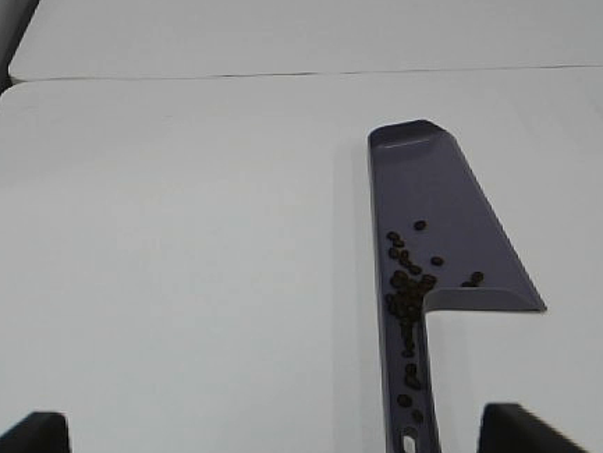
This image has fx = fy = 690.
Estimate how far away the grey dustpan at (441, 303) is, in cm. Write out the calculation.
Physical size ≈ 11.3 cm
Edge pixels: (378, 307), (541, 297)
Apparent size = √((541 - 378)² + (307 - 297)²) = 163 px
Distance from the camera = focal length · physical size / apparent size = 690 · 11.3 / 163 = 47.8 cm
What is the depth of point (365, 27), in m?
0.72
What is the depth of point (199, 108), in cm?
63.5
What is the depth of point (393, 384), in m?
0.43
